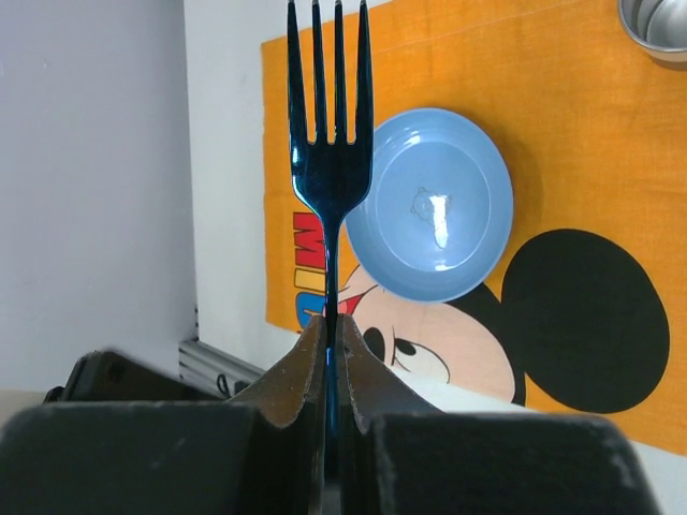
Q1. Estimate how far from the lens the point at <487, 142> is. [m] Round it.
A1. About 0.38 meters.

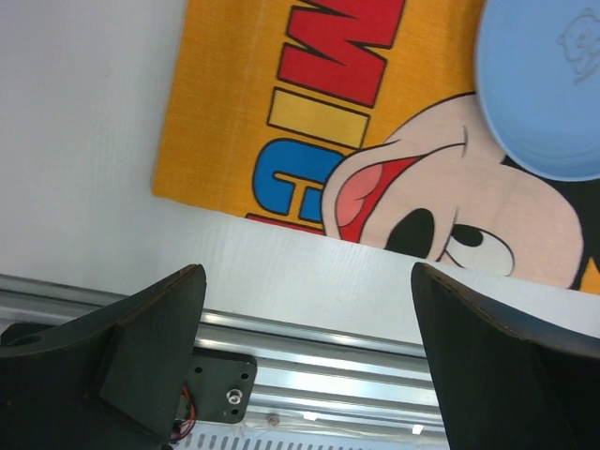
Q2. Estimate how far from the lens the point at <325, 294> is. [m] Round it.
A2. About 0.32 meters.

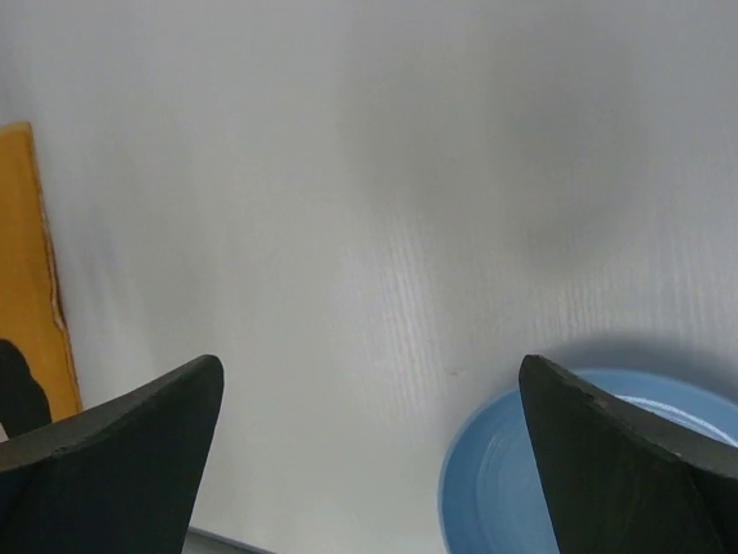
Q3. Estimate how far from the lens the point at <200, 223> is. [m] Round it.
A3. About 0.39 meters.

